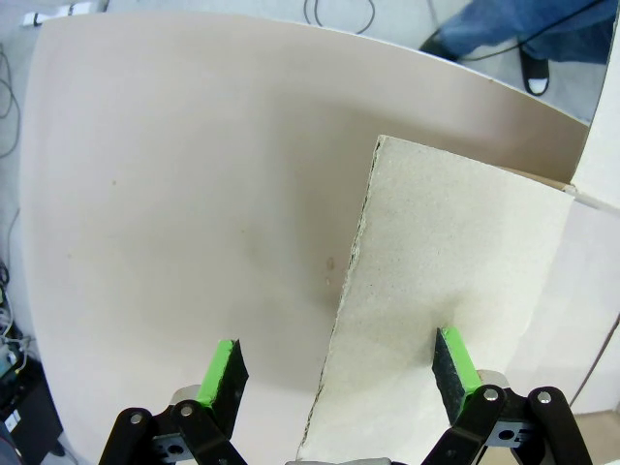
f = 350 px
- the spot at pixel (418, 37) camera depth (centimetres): 95.9
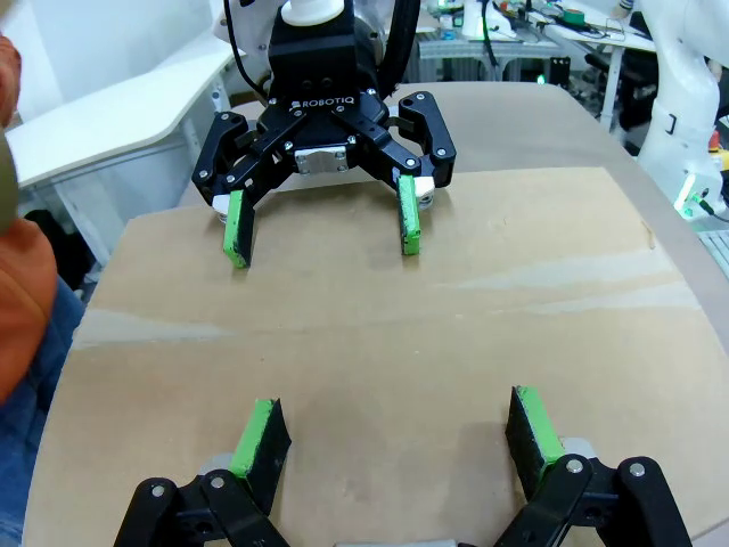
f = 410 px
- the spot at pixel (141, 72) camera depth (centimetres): 162.5
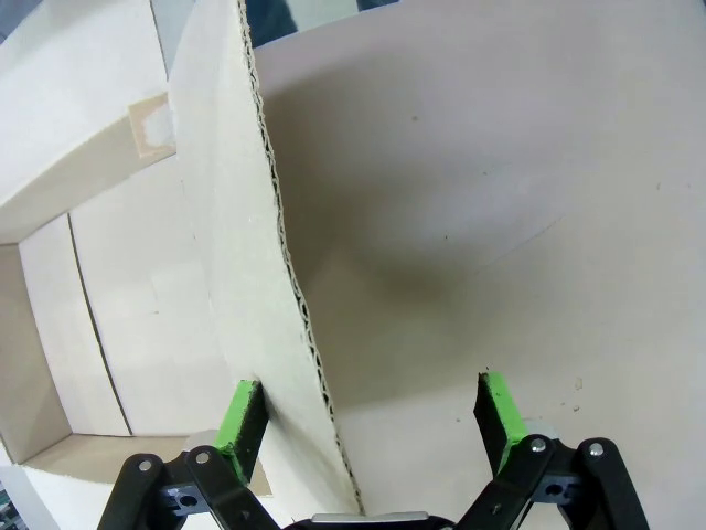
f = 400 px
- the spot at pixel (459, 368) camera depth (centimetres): 27.8
